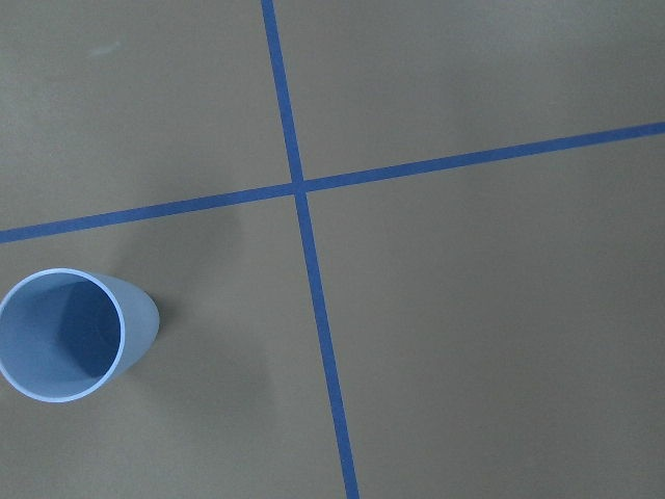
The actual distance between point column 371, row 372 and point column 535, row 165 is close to 8.8 inches.
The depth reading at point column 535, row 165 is 16.2 inches.
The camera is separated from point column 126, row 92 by 15.8 inches.
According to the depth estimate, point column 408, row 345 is 15.6 inches from the camera.
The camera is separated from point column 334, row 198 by 15.9 inches.
